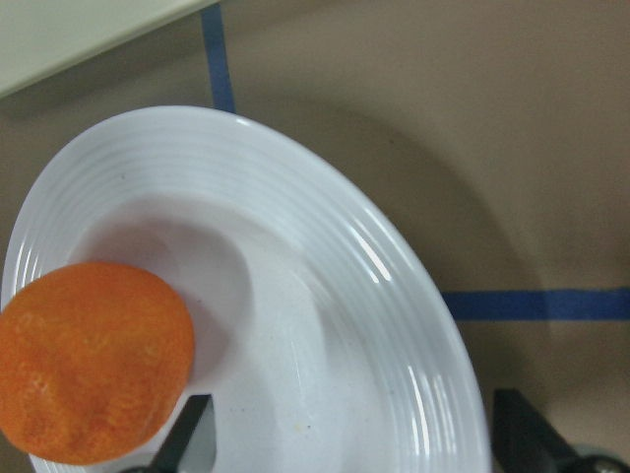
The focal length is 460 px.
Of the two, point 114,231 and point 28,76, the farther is point 28,76.
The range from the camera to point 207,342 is 8.0 inches.
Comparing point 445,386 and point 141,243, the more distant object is point 141,243.
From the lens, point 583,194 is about 5.4 inches away.
